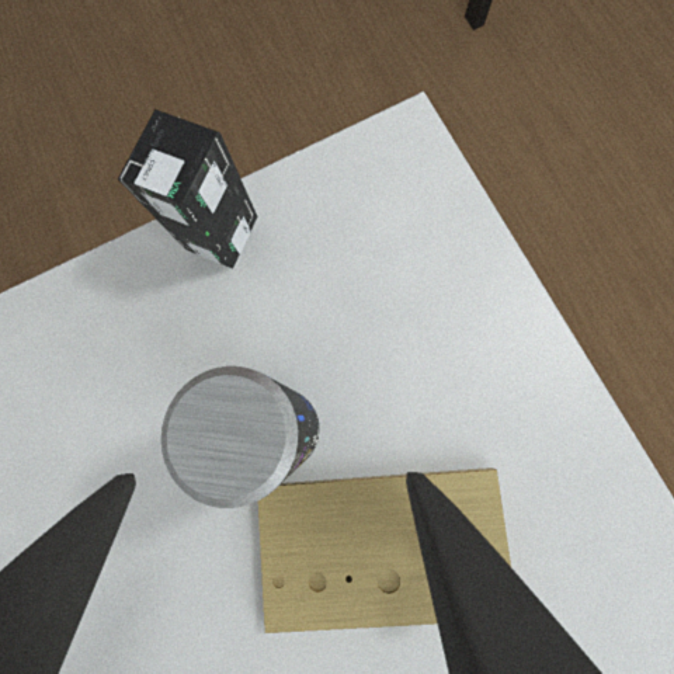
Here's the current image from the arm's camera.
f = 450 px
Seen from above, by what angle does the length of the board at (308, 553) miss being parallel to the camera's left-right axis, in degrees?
5
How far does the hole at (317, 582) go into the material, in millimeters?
4
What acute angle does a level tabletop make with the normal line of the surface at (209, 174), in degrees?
0
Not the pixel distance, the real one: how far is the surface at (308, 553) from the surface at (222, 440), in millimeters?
145
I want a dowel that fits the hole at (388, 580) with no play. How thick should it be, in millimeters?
14
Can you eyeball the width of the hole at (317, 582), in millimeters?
11
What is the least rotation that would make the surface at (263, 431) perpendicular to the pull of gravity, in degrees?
0
